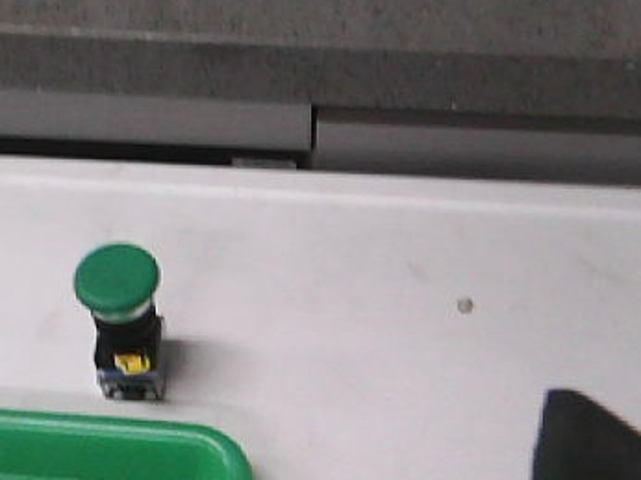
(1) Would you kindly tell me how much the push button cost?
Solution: Sorry, I can't tell from the photo.
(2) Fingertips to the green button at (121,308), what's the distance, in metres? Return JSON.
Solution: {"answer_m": 0.280}
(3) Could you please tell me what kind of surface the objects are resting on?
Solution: A flat, pale, smooth surface.
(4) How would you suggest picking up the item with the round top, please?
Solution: Grip its body gently from the sides.
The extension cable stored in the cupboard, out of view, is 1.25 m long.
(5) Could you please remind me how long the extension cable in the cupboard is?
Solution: The extension cable in the cupboard is 1.25 m long.
